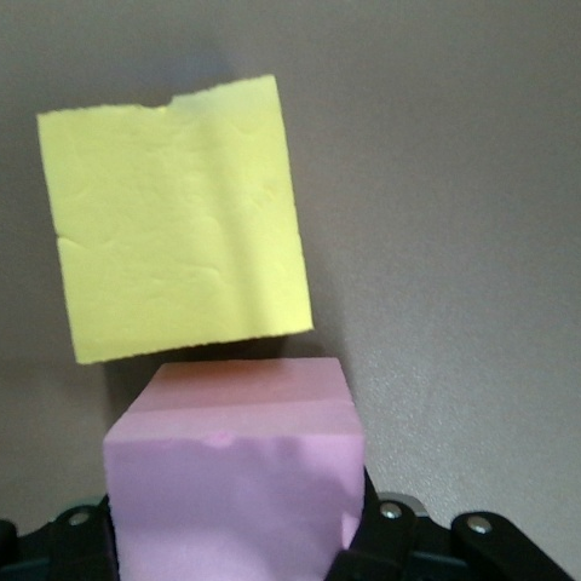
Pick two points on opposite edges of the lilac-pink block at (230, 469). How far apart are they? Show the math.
Actual size ≈ 5.9 cm
Edges: (107, 469), (362, 469)
Size in pixels = 362 - 107 = 255 px
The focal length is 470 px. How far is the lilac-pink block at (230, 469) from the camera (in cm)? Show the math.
Depth = focal length * actual size / size in pixels = 470 * 5.9 / 255 = 10.9 cm
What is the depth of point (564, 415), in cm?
17.9
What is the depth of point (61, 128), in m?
0.118
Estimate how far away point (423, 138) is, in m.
0.172
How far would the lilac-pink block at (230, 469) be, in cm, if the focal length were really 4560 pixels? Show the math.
Depth = focal length * actual size / size in pixels = 4560 * 5.9 / 255 = 105.5 cm
